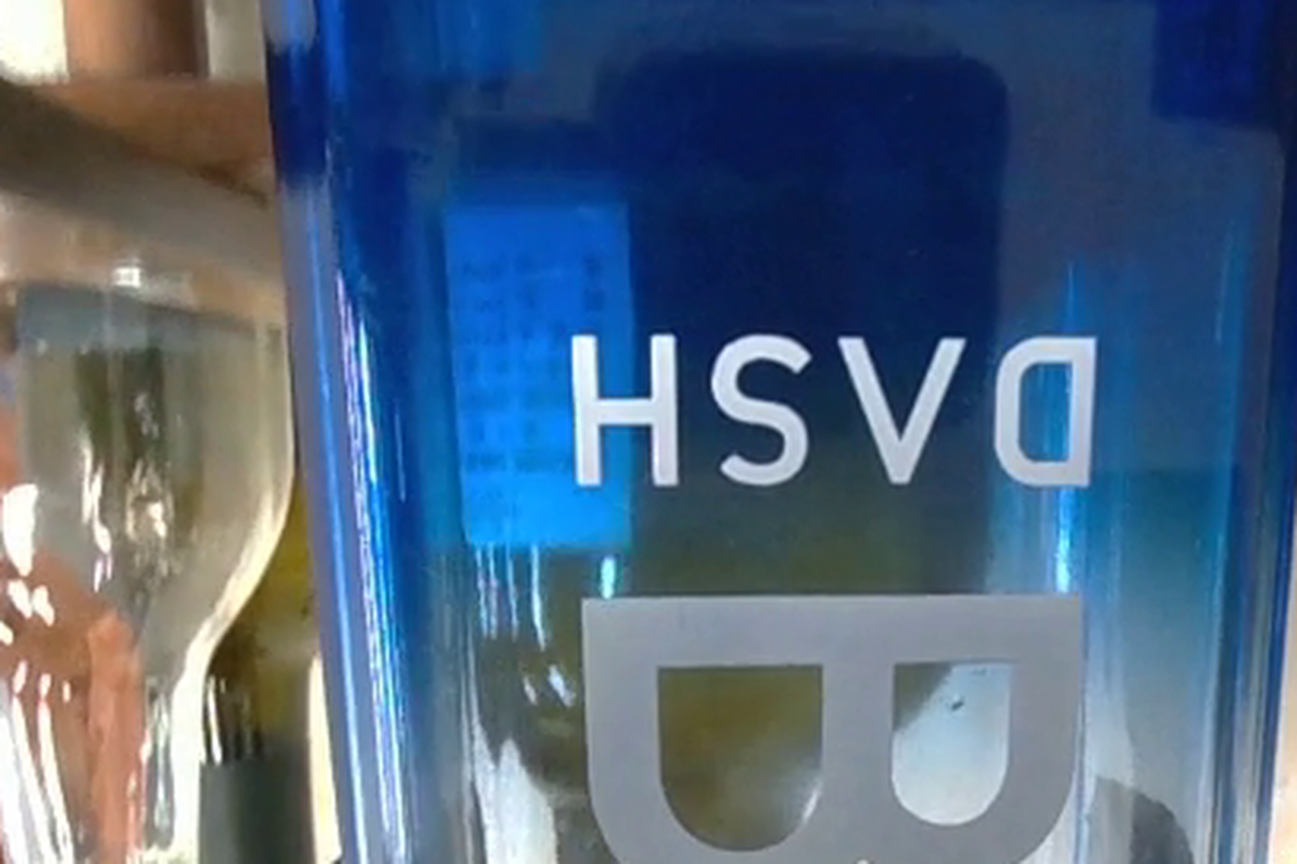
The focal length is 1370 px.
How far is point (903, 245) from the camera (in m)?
0.07
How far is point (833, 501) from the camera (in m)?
0.08
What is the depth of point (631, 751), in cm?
8.0
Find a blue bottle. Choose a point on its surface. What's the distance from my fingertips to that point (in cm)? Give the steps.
Where the fingertips would meet: pixel (815, 803), depth ≈ 14.9 cm
Blue bottle: pixel (798, 144), depth ≈ 7.3 cm
Ahead = object depth - fingertip depth = 7.3 - 14.9 = -7.6 cm
Right of the fingertips ≈ 0.1 cm
Down from the fingertips ≈ -4.5 cm
Distance = √(ahead² + right² + down²) = √((-7.6)² + 0.1² + (-4.5)²) = 8.8 cm
